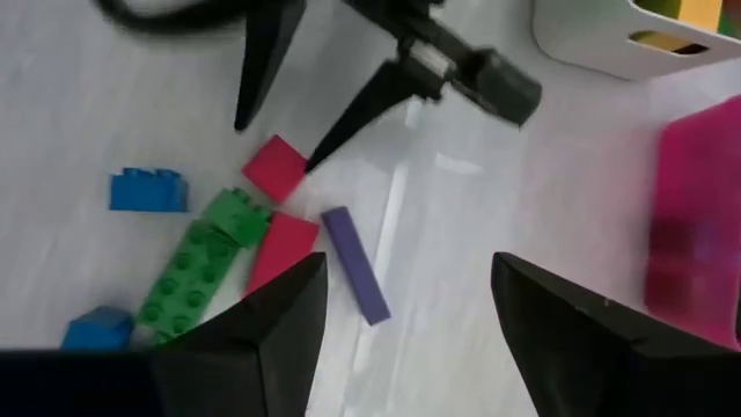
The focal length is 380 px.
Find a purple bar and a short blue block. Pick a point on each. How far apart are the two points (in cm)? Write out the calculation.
Purple bar: pixel (338, 220), depth ≈ 23.7 cm
Short blue block: pixel (145, 190), depth ≈ 19.9 cm
Gap in the image plane ≈ 10.2 cm
Depth gap = 23.7 - 19.9 = 3.8 cm
Distance = √(gap in the image plane² + depth gap²) = √(10.2² + 3.8²) = 10.9 cm
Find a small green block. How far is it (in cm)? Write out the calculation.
Location: (237, 218)
Edges: (215, 198), (264, 235)
Span in the image = √((264 - 215)² + (235 - 198)²) = 61 px
Physical span ≈ 3.4 cm
Distance from the camera = focal length × physical span / span in the image = 380 × 3.4 / 61 = 21.2 cm
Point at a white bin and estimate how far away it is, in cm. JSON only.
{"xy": [582, 28], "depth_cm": 24.8}
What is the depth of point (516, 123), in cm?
16.6
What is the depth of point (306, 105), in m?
0.25
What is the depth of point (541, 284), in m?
0.08
